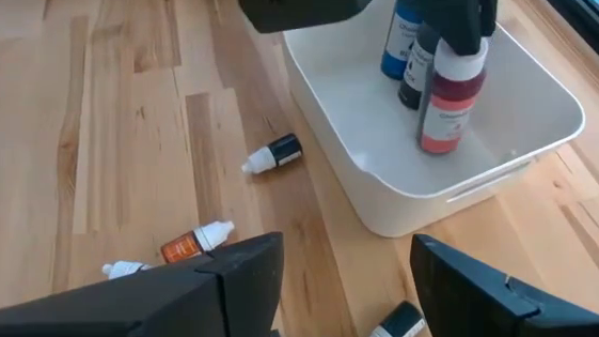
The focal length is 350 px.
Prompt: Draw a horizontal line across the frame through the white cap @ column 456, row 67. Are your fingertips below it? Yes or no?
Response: Yes.

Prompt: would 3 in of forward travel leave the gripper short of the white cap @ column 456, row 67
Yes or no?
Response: Yes.

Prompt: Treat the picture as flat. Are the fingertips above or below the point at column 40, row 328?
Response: Above.

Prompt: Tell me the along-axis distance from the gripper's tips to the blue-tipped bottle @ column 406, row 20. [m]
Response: 0.202 m.

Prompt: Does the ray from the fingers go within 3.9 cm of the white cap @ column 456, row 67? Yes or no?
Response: No.

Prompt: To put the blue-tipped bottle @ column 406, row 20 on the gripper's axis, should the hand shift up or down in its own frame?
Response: Up.

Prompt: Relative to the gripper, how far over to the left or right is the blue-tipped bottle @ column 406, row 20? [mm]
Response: 57 mm right.

